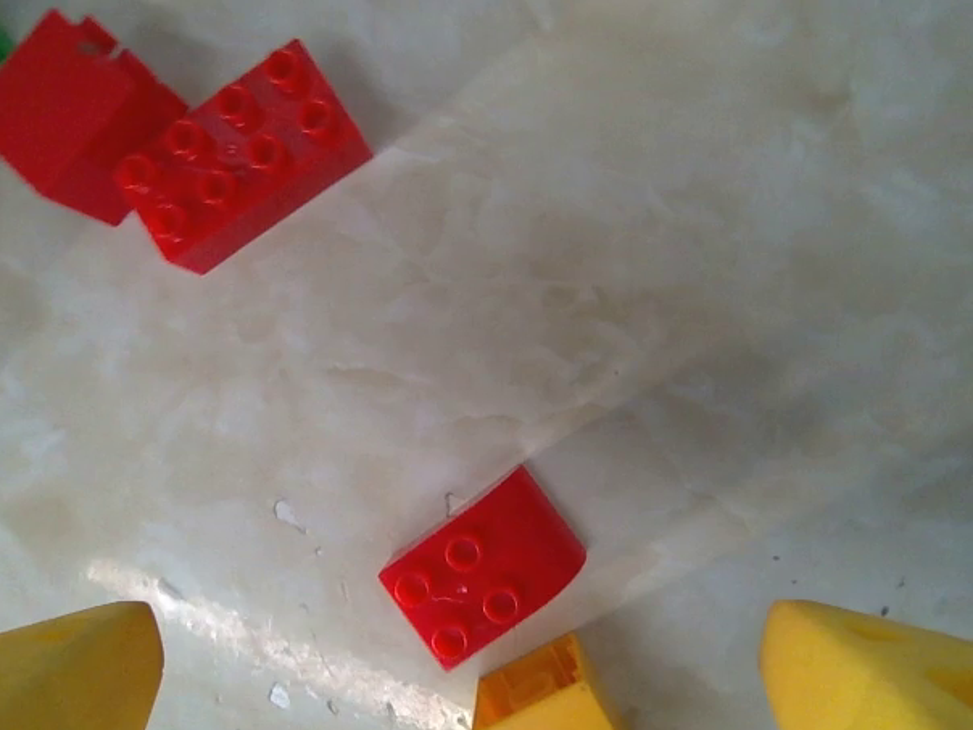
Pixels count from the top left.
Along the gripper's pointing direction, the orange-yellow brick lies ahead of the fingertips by 35 mm.
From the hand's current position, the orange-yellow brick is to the right.
